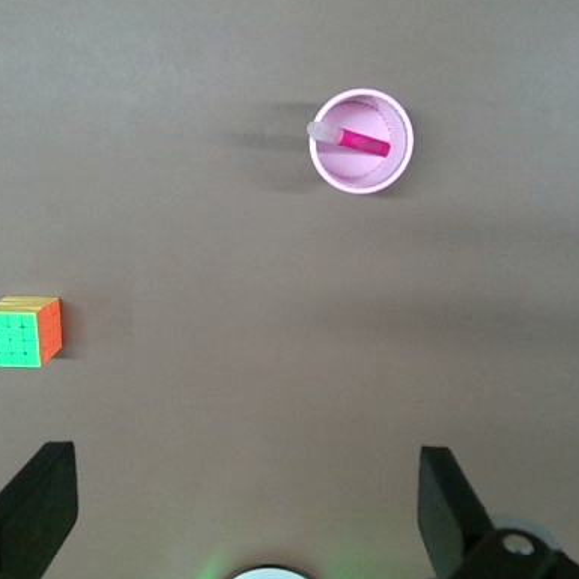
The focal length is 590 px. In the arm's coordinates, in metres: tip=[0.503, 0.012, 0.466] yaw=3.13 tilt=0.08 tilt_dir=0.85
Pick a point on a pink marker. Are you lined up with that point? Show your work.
Pink marker: pixel (325, 133)
Where the gripper would land: (296, 253)
Gap right in the picture ~ 0.030 m
Gap up in the picture ~ 0.119 m
Picture right, in the arm's axes = (cos(yaw), sin(yaw)) = (cos(3.13), sin(3.13)) = (-1.000, 0.012)
Picture up, in the arm's axes = (-sin(yaw), cos(yaw)) = (-0.012, -1.000)
Move = gap right * picture right + gap up * picture up = 0.030 * (-1.000, 0.012) + 0.119 * (-0.012, -1.000) = (-0.031, -0.119) m
Target = tip + move = (0.503, 0.012) + (-0.031, -0.119) = (0.472, -0.107) m
Distance to move = sqrt((-0.031)**2 + (-0.119)**2) = 0.123 m
Lined up (within 0.02 m)? 0.123 >= 0.02, so no
